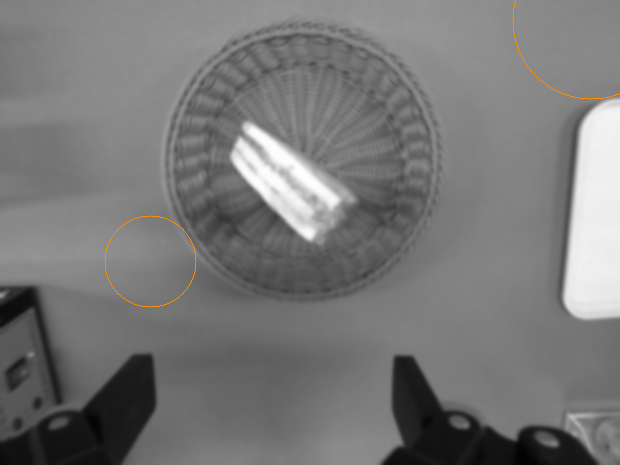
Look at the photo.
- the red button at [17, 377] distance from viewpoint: 0.462 m
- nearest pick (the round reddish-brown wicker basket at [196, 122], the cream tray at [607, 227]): the round reddish-brown wicker basket
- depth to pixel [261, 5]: 0.424 m
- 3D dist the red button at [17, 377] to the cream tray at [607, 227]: 0.718 m
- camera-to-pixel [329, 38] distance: 0.381 m
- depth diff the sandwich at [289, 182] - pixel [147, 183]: -0.099 m
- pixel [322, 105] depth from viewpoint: 0.434 m
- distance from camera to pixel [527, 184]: 0.476 m
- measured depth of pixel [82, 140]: 0.459 m
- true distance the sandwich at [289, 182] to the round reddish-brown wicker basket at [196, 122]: 0.130 m
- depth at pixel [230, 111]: 0.439 m
